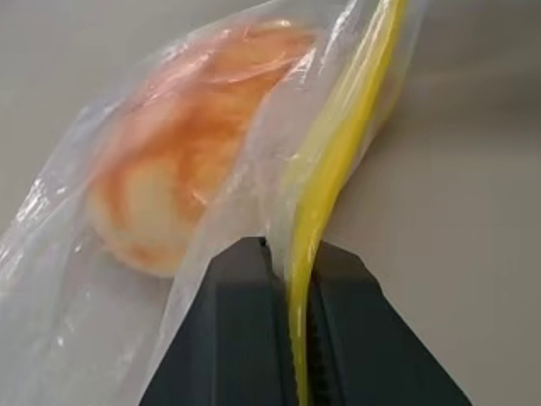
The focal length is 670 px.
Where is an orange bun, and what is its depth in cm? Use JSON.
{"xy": [169, 149], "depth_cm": 19.8}
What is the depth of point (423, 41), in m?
0.221
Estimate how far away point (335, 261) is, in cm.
8.3
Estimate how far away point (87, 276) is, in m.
0.209
